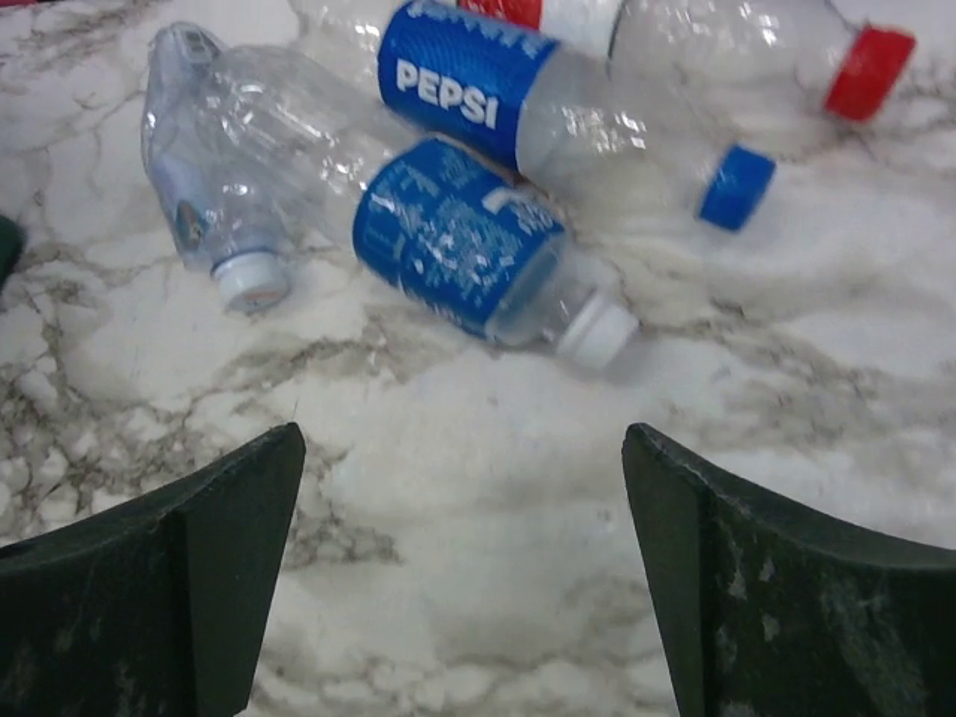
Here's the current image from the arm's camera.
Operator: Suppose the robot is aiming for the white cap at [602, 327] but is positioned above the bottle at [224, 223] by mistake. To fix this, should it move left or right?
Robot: right
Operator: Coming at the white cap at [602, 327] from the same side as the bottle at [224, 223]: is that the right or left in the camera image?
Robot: left
